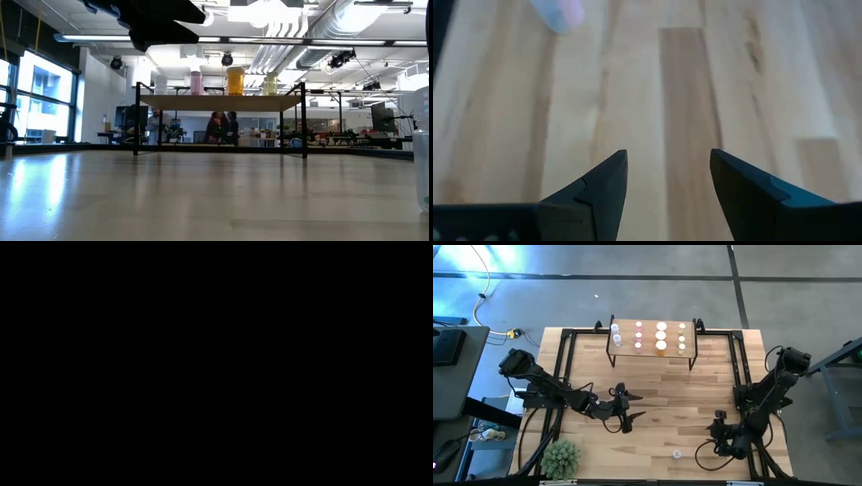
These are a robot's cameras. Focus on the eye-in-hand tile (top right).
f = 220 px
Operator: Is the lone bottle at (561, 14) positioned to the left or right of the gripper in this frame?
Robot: That's left.
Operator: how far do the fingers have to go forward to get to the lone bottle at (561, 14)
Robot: It's 0.090 m.
